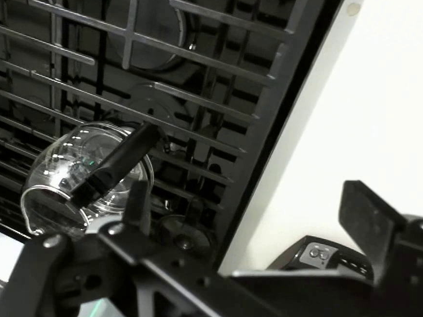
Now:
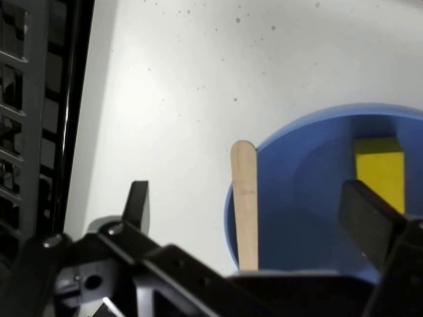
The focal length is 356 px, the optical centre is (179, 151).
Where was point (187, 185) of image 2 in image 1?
[381, 165]
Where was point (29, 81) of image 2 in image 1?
[271, 92]
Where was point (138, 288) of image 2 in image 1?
on the gripper
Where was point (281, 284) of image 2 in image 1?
on the gripper
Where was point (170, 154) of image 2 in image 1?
[371, 142]
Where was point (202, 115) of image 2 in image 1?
[408, 112]
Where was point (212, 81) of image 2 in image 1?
out of view
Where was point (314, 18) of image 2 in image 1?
out of view
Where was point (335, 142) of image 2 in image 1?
out of view
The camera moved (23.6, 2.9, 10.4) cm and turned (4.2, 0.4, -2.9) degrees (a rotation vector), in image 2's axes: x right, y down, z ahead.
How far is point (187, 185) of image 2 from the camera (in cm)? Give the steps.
In image 1: (381, 165)
Lens distortion: small
With the camera's turn undone = (381, 165) rotated by (-4.2, -0.4, 2.9) degrees = (377, 201)
Disparity in x = 377 − 187 = 190 px
Pixels from centre = 377 − 179 = 198 px
Depth = (focal length × move right − pixels from centre × move ahead) / disparity = (356 × 23.6 − 198 × 10.4) / 190 = (8401.6 − 2059.2) / 190 = 6342.4 / 190 = 33.4 cm
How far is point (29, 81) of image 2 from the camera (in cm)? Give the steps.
In image 1: (271, 92)
Lens distortion: small
With the camera's turn undone = (271, 92) rotated by (-4.2, -0.4, 2.9) degrees = (270, 123)
Disparity in x = 270 − 29 = 241 px
Pixels from centre = 270 − 179 = 91 px
Depth = (focal length × move right − pixels from centre × move ahead) / disparity = (356 × 23.6 − 91 × 10.4) / 241 = (8401.6 − 946.4) / 241 = 7455.2 / 241 = 30.9 cm
